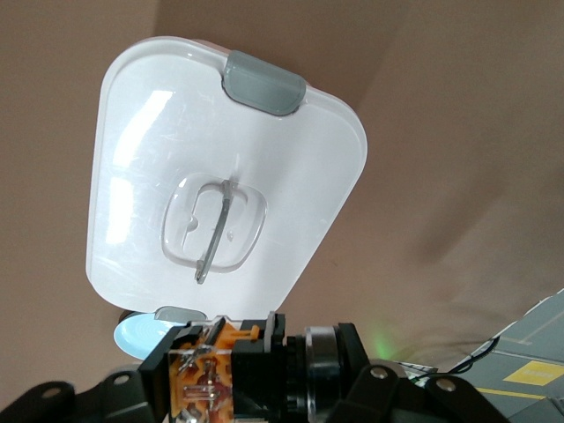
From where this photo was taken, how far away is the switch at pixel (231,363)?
about 12.3 centimeters

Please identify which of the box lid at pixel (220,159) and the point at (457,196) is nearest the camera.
the box lid at pixel (220,159)

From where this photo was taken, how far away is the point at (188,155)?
about 29.9 centimeters

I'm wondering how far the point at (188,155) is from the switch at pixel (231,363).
about 21.5 centimeters

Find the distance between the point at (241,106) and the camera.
about 27.5 centimeters

